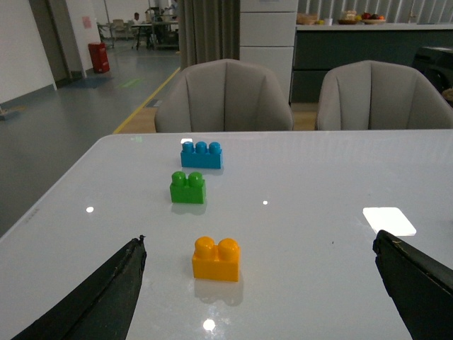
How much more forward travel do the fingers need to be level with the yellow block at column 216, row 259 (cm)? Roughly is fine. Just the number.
19
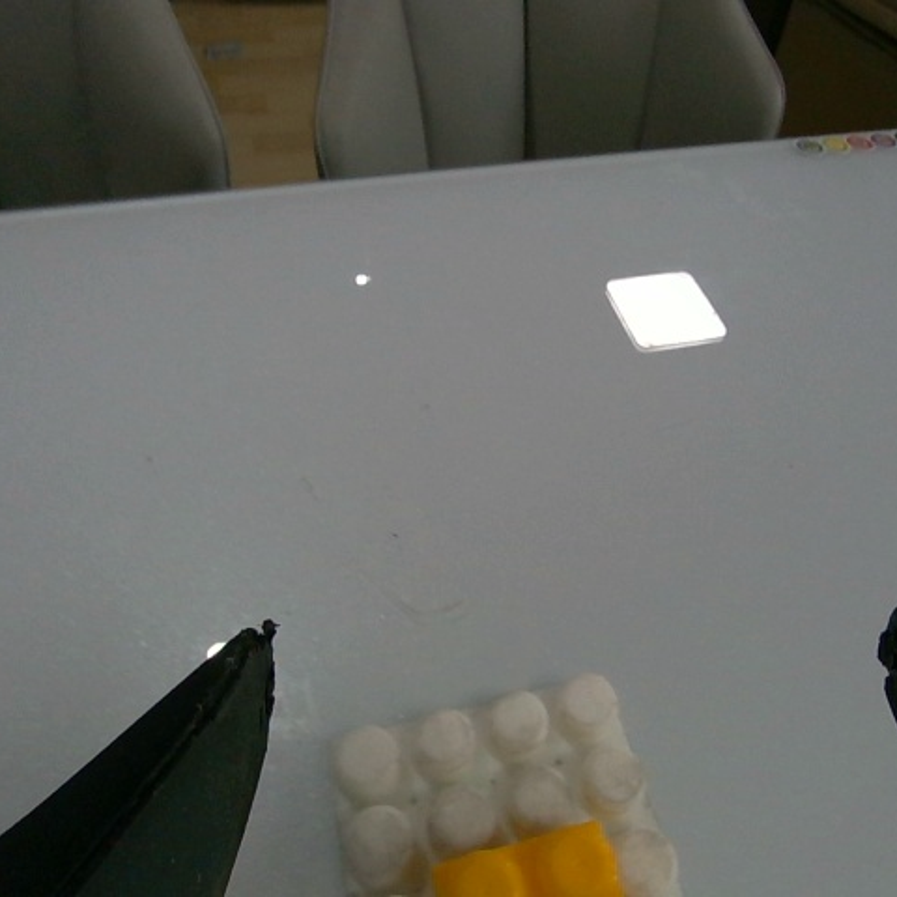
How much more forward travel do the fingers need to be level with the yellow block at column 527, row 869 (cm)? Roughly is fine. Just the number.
7
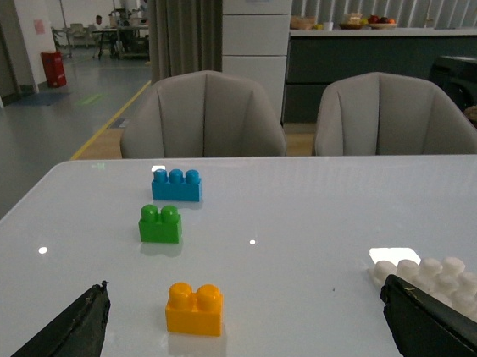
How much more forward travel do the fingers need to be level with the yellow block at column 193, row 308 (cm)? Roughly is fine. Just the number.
19
